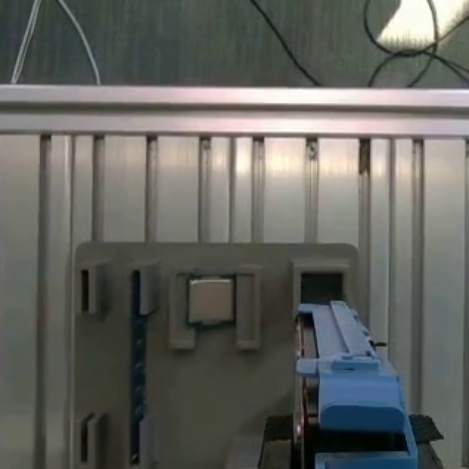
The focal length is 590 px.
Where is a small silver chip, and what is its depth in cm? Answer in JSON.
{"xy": [207, 301], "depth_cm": 41.8}
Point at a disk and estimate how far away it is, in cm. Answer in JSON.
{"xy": [347, 425], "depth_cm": 12.6}
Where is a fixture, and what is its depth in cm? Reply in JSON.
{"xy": [216, 270], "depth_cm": 42.6}
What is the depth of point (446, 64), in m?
1.291
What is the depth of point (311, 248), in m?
0.431
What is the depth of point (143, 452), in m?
0.404
